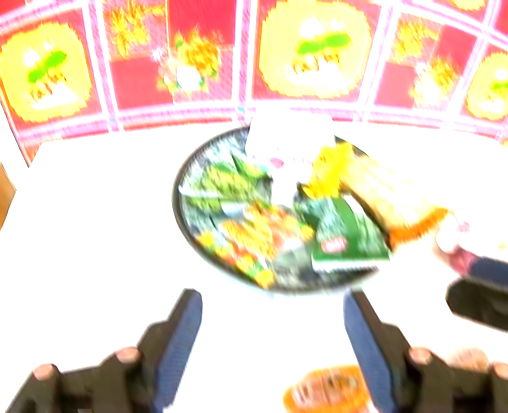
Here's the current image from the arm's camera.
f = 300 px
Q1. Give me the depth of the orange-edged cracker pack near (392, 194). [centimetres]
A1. 19.4

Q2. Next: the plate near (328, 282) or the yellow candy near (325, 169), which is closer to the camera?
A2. plate

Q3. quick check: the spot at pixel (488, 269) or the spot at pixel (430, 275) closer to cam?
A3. spot at pixel (488, 269)

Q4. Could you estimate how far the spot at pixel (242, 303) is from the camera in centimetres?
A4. 18.0

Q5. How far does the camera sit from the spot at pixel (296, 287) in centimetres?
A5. 16.9

